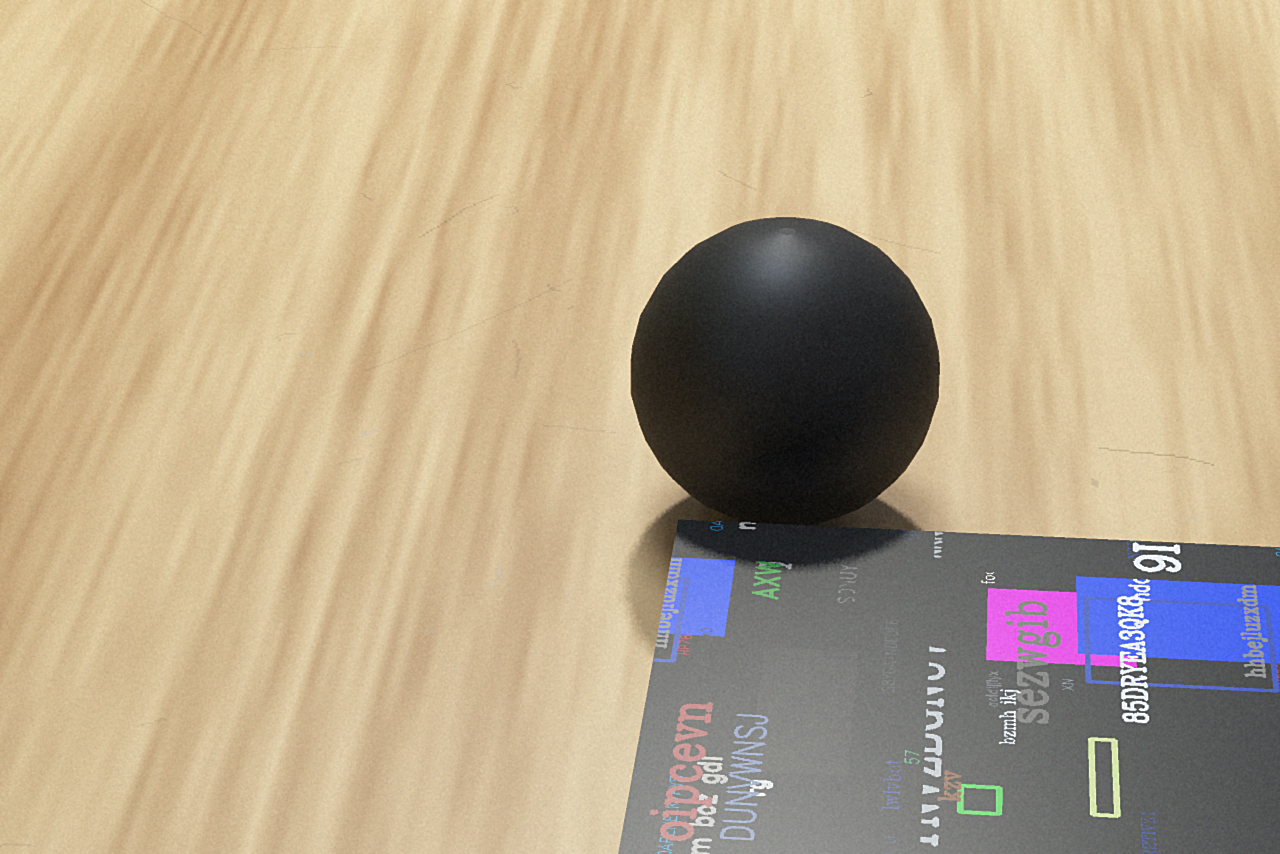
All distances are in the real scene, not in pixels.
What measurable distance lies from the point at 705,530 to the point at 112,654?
80 millimetres

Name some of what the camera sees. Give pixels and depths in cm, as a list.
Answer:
- ball (785, 371): 45.3 cm

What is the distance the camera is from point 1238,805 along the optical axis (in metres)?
0.397

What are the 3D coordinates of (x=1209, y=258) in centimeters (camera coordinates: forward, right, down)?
(55.5, 9.2, -2.7)

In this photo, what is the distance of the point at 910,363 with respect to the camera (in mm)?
460

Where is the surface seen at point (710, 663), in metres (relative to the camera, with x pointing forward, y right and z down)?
(0.424, 0.009, 0.029)

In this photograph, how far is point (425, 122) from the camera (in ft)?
1.985

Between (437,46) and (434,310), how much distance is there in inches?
4.32

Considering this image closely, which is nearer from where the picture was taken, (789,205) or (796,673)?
(796,673)

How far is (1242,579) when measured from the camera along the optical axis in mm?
441

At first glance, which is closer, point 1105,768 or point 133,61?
point 1105,768

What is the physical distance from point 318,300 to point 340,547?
0.078 meters

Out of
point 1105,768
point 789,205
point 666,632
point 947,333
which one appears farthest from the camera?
point 789,205

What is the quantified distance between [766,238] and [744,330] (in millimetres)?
16

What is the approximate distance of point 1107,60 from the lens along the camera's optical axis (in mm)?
629

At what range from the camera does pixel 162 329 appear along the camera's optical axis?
53.4 cm

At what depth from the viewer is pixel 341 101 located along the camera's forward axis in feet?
2.012

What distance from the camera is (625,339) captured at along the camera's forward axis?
531 mm
